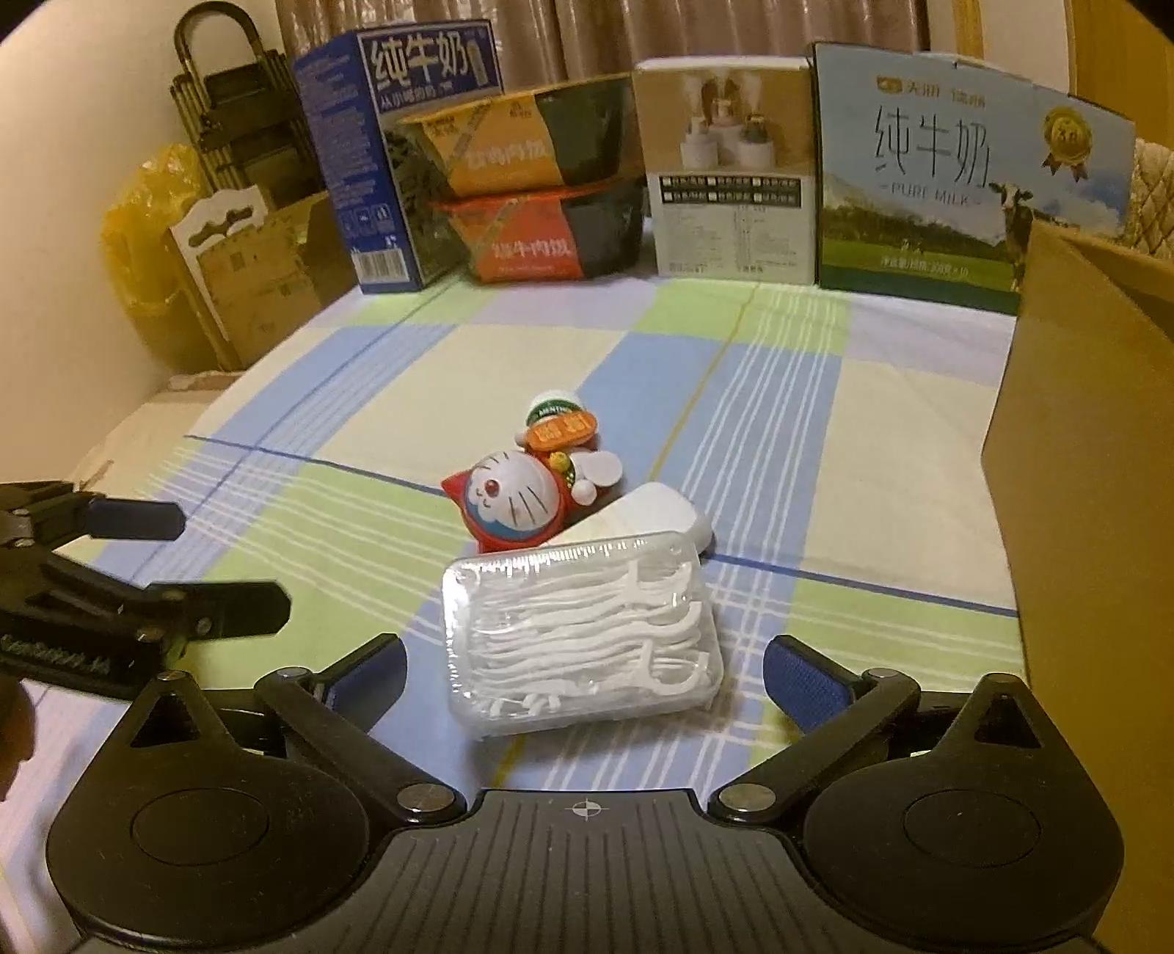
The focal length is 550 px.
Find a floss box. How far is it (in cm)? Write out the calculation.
Location: (569, 634)
Opposite edges: (447, 651), (713, 616)
Apparent size = sqrt((713 - 447)^2 + (651 - 616)^2) = 268 px
Real size ≈ 8.2 cm
Distance = focal length * real size / apparent size = 550 * 8.2 / 268 = 16.8 cm
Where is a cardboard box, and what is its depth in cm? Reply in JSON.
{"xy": [271, 276], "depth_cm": 94.8}
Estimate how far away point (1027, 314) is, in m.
0.159
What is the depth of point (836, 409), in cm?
26.7
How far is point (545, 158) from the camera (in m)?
0.350
